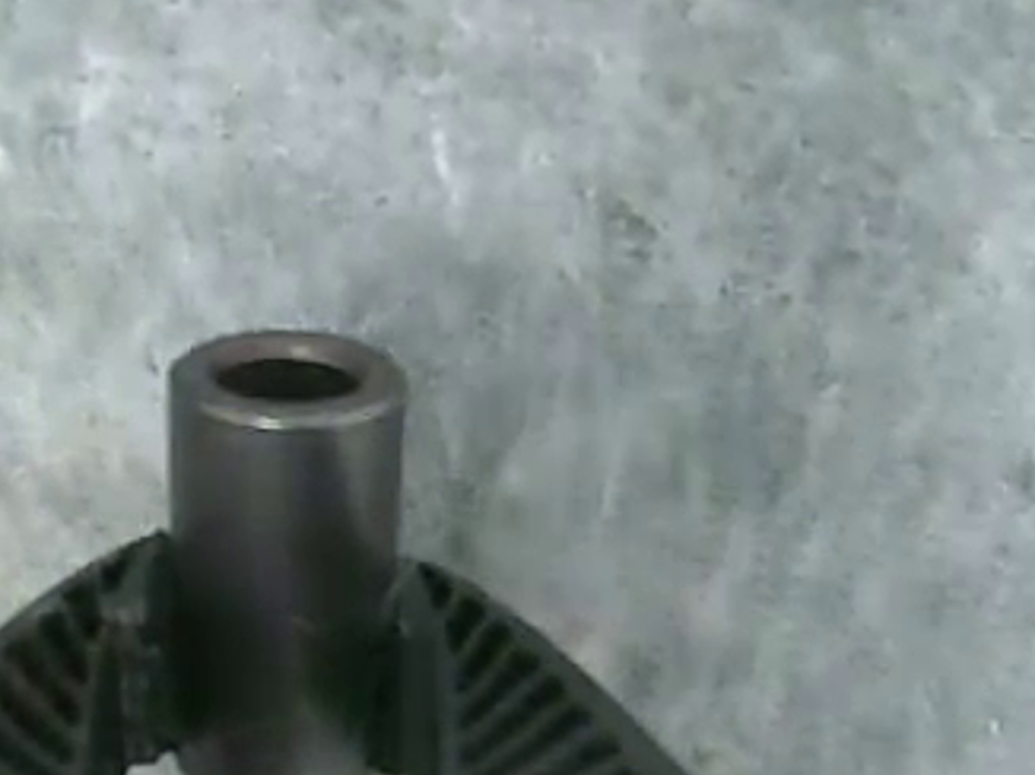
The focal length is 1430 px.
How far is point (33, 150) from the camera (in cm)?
15.2
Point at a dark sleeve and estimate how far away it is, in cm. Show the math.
Pixel: (284, 554)
Opposite edges: (176, 570), (398, 570)
Apparent size = 398 − 176 = 222 px
True size ≈ 1.9 cm
Distance = focal length × true size ÷ apparent size = 1430 × 1.9 ÷ 222 = 12.2 cm
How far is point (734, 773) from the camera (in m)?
0.15
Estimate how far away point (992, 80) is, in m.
0.17
